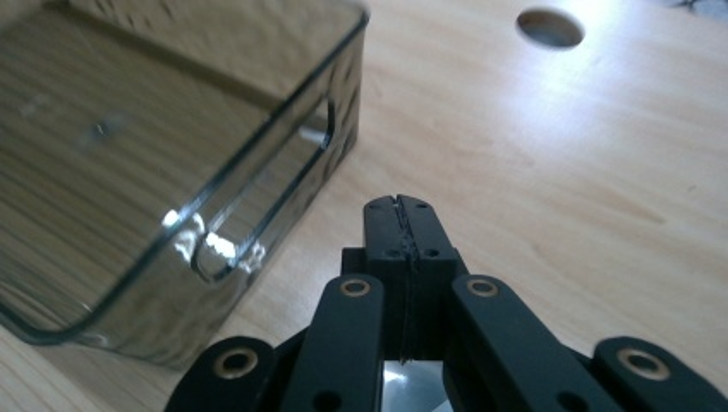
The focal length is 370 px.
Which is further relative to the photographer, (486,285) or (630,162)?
(630,162)

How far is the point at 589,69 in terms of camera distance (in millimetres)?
251

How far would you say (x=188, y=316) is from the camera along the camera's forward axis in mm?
130

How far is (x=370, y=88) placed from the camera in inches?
9.20

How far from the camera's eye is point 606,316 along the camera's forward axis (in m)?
0.168

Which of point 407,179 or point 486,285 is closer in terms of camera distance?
point 486,285

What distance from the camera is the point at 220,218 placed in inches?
4.59

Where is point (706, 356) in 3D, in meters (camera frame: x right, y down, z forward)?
(0.149, 0.065, 0.161)

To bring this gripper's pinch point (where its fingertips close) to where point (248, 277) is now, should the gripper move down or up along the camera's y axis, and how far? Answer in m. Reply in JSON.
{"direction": "down", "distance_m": 0.022}

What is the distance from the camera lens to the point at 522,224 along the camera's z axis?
190 millimetres

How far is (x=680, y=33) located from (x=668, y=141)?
116 mm

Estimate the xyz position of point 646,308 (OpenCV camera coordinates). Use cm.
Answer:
(13.1, 4.7, 17.0)

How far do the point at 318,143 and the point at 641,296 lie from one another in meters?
0.166

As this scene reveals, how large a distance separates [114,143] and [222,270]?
0.414 ft

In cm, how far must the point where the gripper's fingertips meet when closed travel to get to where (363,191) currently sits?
8.5

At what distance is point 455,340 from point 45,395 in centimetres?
16.6

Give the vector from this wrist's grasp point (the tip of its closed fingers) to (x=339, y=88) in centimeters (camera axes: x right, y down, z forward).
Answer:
(-1.9, -5.7, 4.0)

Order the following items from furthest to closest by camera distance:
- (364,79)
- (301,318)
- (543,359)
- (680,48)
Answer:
(680,48), (364,79), (301,318), (543,359)

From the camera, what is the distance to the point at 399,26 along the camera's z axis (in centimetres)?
26.6

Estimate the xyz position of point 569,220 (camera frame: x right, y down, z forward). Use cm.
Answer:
(10.7, 0.7, 19.2)

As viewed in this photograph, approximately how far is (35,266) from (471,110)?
240 millimetres

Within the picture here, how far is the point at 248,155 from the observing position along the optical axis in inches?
4.41

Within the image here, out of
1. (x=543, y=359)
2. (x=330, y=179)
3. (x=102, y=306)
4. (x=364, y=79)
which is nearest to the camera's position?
(x=543, y=359)

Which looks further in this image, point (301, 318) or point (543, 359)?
point (301, 318)

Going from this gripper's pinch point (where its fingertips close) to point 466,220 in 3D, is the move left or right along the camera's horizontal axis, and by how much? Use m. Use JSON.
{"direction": "right", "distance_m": 0.044}

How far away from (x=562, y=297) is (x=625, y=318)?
29 mm

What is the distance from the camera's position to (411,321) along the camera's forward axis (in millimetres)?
75
